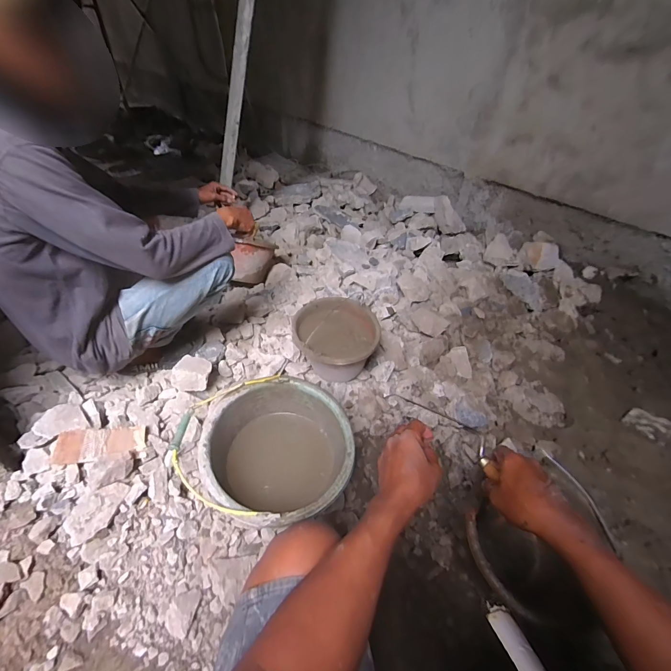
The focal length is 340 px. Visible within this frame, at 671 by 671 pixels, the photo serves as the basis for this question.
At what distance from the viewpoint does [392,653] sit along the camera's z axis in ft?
1.995

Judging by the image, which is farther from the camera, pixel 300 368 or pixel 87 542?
pixel 300 368

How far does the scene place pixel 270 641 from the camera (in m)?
0.326

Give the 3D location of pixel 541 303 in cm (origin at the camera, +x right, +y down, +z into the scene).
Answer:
(88.9, -13.9, 145.7)

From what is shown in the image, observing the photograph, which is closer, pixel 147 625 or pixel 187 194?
pixel 147 625

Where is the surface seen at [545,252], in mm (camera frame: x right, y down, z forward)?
(986, -389, 1583)

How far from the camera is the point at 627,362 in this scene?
1.280 metres

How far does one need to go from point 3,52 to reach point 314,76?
2.067 metres

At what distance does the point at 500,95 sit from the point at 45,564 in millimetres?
2269

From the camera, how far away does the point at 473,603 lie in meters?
0.636

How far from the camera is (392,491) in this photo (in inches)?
17.69

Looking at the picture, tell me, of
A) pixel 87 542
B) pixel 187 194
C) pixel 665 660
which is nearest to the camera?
pixel 665 660

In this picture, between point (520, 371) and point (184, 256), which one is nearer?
point (184, 256)

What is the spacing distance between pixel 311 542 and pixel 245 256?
3.396 ft

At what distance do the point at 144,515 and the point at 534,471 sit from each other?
2.483 feet

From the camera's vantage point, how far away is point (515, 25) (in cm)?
144.4

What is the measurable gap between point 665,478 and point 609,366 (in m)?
0.530

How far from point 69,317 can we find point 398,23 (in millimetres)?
2068

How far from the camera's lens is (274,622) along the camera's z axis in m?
0.339

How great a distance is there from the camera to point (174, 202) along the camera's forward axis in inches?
44.45

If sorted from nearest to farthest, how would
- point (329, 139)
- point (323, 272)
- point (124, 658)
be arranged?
point (124, 658) → point (323, 272) → point (329, 139)

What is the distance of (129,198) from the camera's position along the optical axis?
3.480ft

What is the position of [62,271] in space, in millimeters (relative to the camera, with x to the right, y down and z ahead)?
(-566, -133, 700)
